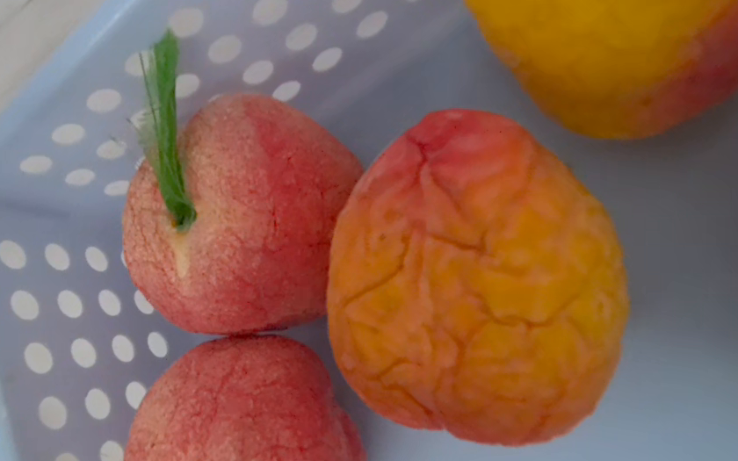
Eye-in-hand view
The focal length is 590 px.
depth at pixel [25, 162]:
5.8 inches
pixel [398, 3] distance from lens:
6.3 inches
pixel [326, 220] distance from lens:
5.8 inches
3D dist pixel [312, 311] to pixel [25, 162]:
3.4 inches
